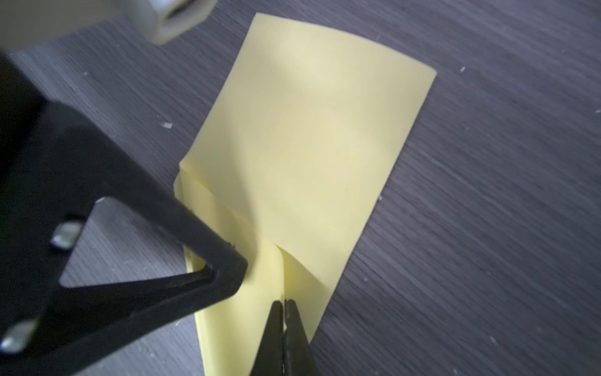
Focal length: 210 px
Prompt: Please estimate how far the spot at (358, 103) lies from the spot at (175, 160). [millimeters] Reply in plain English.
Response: Measured in 3D, the distance from the spot at (358, 103) to the spot at (175, 160) is 101 mm.

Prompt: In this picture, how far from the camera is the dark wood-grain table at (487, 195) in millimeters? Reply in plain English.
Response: The distance between the lens and the dark wood-grain table at (487, 195) is 92 mm.

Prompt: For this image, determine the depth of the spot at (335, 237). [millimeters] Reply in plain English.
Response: Along the camera's viewing axis, the spot at (335, 237) is 98 mm out.

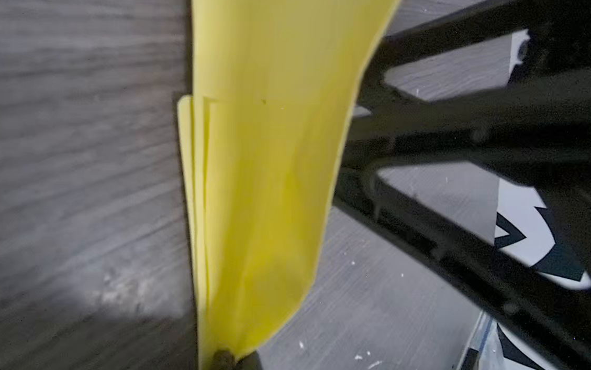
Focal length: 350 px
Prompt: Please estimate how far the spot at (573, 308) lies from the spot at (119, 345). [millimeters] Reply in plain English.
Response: Measured in 3D, the distance from the spot at (573, 308) to the spot at (119, 345) is 94 mm.

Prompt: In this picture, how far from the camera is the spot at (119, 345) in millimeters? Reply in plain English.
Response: The distance between the lens and the spot at (119, 345) is 70 mm.

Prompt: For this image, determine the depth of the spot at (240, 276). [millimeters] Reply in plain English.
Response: Along the camera's viewing axis, the spot at (240, 276) is 92 mm out.

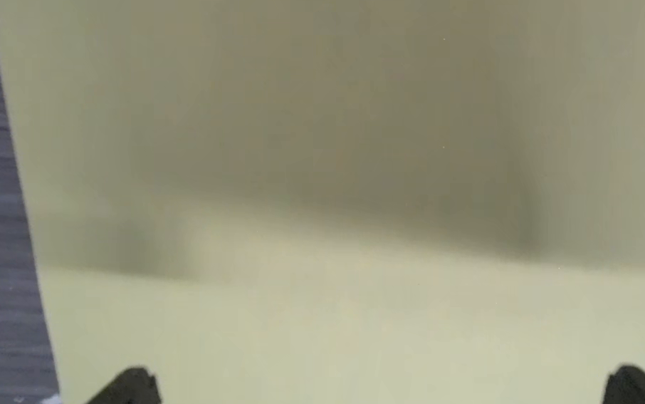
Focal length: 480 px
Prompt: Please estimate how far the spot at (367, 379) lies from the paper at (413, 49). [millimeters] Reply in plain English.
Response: Measured in 3D, the distance from the spot at (367, 379) to the paper at (413, 49) is 81 mm.

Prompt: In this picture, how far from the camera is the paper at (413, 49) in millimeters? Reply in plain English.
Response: The distance between the lens and the paper at (413, 49) is 101 mm.

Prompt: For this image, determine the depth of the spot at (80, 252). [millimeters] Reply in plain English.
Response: Along the camera's viewing axis, the spot at (80, 252) is 125 mm out.

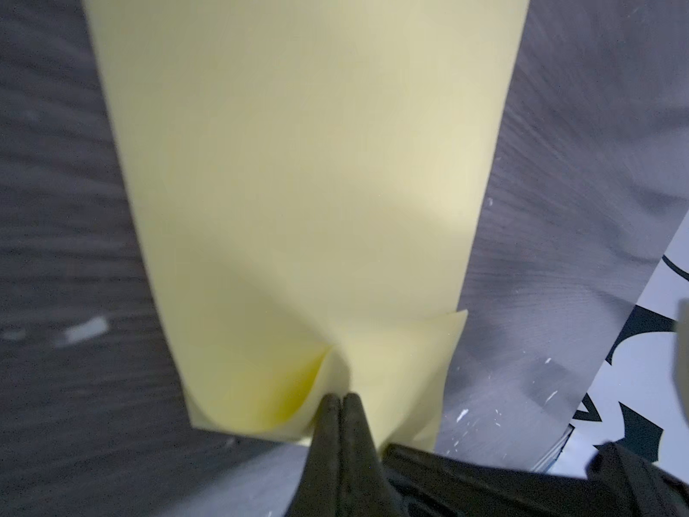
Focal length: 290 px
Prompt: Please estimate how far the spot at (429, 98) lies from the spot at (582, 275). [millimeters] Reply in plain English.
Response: Measured in 3D, the distance from the spot at (429, 98) to the spot at (582, 275) is 225 mm.

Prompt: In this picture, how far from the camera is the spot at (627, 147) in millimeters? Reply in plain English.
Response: The distance between the lens and the spot at (627, 147) is 176 mm.

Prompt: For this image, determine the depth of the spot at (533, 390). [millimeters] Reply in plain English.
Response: Along the camera's viewing axis, the spot at (533, 390) is 272 mm out.

